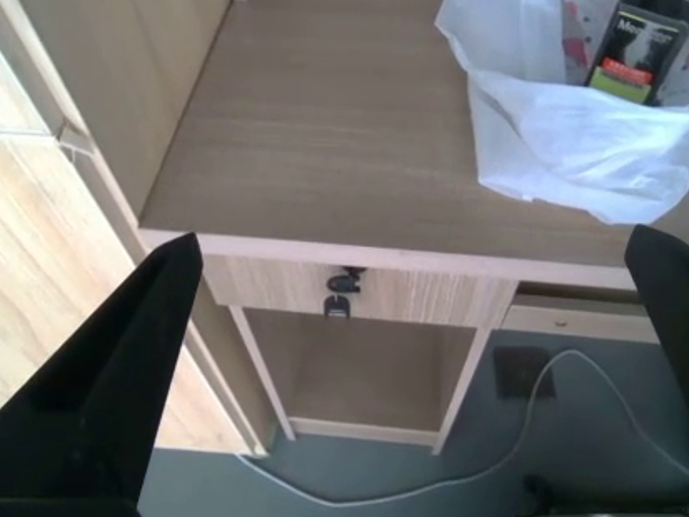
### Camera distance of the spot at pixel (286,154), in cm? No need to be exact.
48 centimeters

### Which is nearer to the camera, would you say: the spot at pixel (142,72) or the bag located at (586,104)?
The bag located at (586,104)

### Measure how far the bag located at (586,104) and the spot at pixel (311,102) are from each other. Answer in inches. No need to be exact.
10 inches

